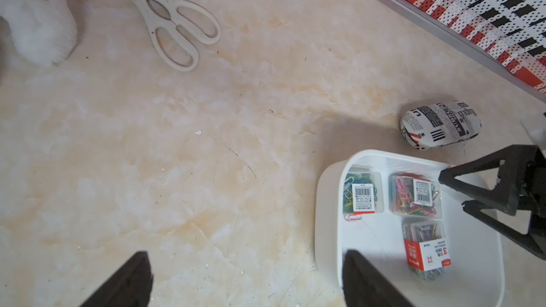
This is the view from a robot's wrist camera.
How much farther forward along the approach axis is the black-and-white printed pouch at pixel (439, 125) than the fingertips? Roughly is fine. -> About 26 cm.
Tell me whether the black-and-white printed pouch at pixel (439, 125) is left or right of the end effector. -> Right.
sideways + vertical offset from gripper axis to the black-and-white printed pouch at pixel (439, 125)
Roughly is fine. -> Right 29 cm, then down 7 cm.
